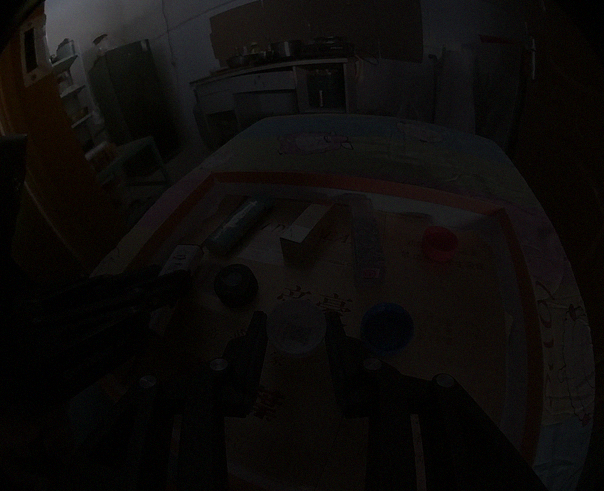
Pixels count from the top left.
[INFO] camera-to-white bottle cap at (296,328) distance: 12.1 centimetres
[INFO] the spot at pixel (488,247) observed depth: 16.3 centimetres
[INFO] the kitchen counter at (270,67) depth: 122.9 centimetres
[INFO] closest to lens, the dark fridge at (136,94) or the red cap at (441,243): The red cap
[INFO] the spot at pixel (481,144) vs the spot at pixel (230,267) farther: The spot at pixel (481,144)
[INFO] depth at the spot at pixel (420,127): 38.5 centimetres
